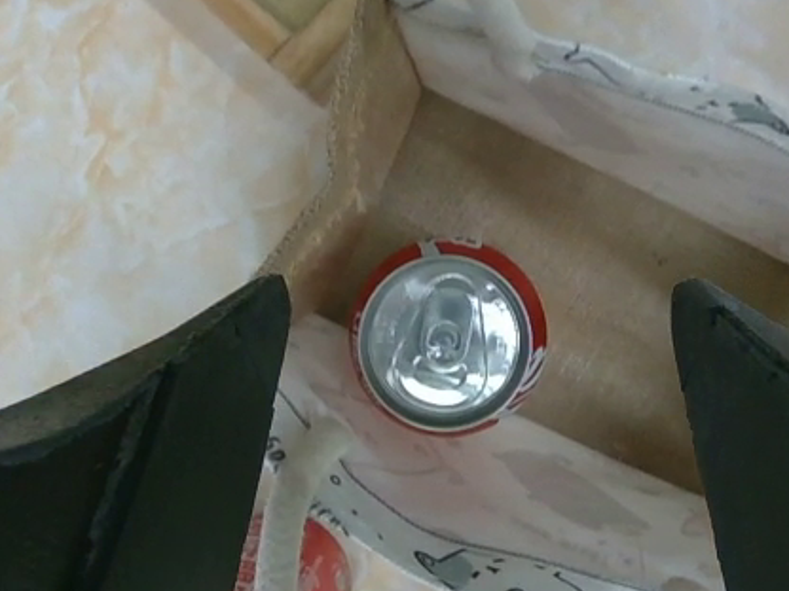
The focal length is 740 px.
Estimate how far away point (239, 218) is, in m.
0.348
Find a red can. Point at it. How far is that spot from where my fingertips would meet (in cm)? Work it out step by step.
Where the fingertips would meet: at (480, 299), depth ≈ 14.9 cm
Red can: at (448, 340), depth ≈ 22.7 cm
Ahead = object depth − fingertip depth = 22.7 − 14.9 = 7.8 cm
Right of the fingertips ≈ -0.9 cm
Down from the fingertips ≈ 2.3 cm
Distance = √(ahead² + right² + down²) = √(7.8² + (-0.9)² + 2.3²) = 8.2 cm
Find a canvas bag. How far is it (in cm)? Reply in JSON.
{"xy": [566, 514], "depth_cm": 24.7}
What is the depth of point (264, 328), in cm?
13.3
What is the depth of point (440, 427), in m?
0.226
